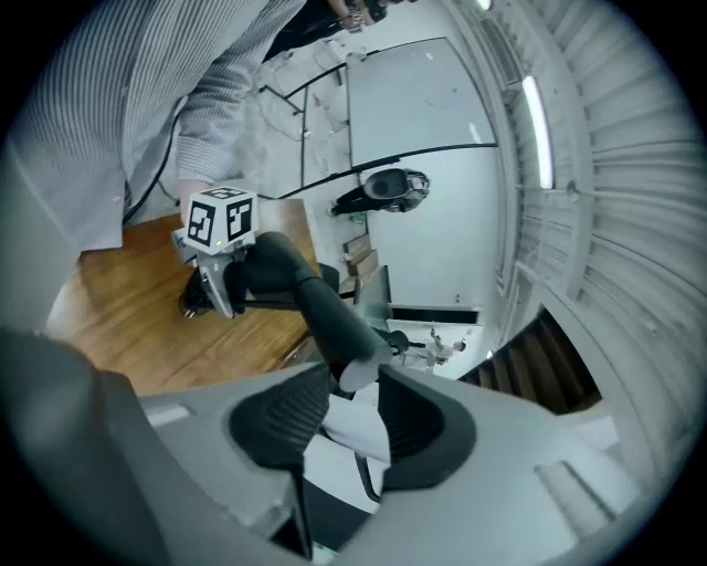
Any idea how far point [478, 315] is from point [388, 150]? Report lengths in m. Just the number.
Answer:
3.64
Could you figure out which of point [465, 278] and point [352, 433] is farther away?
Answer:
point [465, 278]
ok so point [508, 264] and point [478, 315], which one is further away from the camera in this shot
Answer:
point [478, 315]
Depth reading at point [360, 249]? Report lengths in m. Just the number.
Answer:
3.00
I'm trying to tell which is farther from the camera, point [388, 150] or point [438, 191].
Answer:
point [438, 191]
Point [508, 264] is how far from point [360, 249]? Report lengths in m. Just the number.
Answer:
2.56
